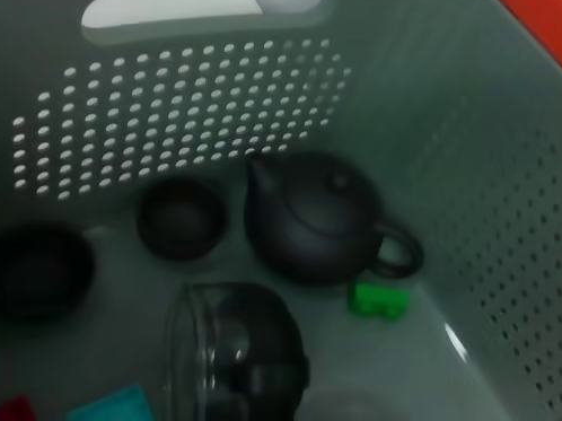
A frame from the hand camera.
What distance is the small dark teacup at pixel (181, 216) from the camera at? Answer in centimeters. Looks like 36.4 centimeters.
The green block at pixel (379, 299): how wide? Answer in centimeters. It's about 1.7 centimeters across.
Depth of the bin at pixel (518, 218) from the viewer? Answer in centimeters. Its depth is about 34.4 centimeters.
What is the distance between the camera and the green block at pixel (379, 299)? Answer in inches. Estimated at 15.3 inches.
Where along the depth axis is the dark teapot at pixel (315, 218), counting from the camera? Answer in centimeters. About 35.7 centimeters.
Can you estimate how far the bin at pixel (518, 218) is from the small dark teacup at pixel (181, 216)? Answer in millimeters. About 175 millimeters, straight-line.
